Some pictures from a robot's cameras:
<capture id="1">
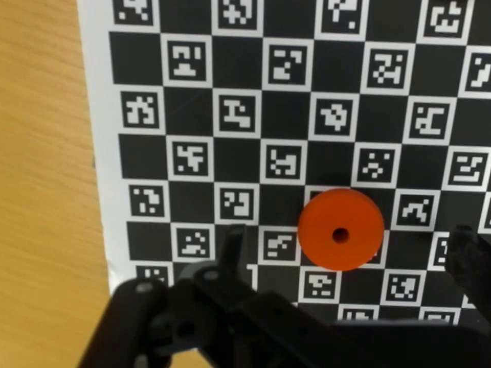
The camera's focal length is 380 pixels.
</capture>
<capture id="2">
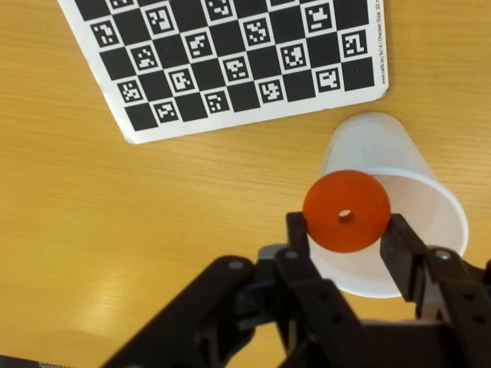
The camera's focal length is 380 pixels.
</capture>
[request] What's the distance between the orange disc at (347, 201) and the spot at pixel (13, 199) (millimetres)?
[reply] 371
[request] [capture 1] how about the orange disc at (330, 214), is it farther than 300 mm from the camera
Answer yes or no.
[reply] No.
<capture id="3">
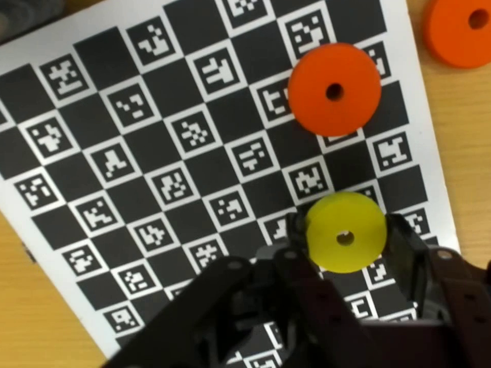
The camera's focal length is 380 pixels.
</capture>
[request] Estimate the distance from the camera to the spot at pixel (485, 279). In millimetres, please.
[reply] 114
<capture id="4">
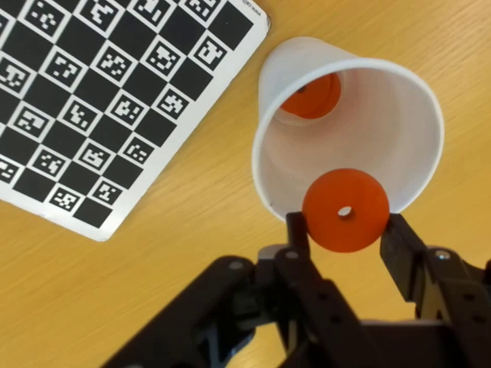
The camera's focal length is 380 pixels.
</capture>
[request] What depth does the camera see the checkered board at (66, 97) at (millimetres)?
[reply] 234
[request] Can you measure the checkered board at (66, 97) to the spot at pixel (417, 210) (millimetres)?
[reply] 291
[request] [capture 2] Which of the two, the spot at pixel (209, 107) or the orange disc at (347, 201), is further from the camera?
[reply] spot at pixel (209, 107)
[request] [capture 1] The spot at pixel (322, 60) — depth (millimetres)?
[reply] 147
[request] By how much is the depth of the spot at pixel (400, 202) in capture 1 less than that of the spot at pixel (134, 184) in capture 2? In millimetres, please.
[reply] 195
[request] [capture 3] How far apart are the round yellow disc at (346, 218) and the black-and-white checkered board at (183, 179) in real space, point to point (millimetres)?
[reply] 76
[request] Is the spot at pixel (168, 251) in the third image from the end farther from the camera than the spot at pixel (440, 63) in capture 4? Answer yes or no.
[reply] Yes.
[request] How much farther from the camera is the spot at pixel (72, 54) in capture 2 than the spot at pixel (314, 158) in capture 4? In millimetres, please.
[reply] 60
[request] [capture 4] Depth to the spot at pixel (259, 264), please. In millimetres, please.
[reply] 129
